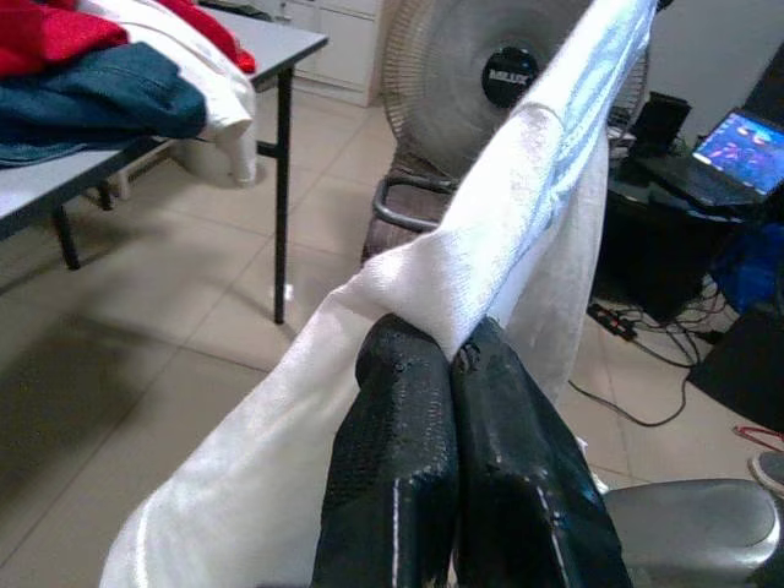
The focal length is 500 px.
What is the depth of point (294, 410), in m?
0.123
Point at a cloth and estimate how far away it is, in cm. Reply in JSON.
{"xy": [124, 92], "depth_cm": 41.5}
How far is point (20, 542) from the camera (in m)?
0.826
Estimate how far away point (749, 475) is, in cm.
122.6
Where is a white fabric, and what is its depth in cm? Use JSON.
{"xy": [233, 521], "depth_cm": 13.5}
